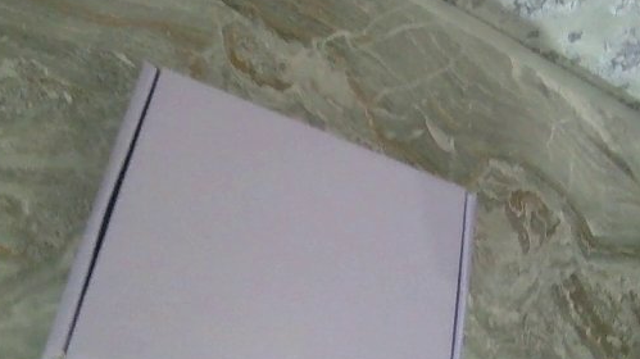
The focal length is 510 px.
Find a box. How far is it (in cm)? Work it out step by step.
Position in the image: (266, 263)
Edge pixels: (92, 212), (462, 331)
Apparent size = √((462 - 92)² + (331 - 212)²) = 389 px
Actual size ≈ 20.1 cm
Depth = focal length · actual size / apparent size = 510 · 20.1 / 389 = 26.4 cm
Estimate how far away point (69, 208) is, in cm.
25.1
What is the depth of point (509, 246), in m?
0.36
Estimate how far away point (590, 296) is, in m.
0.39
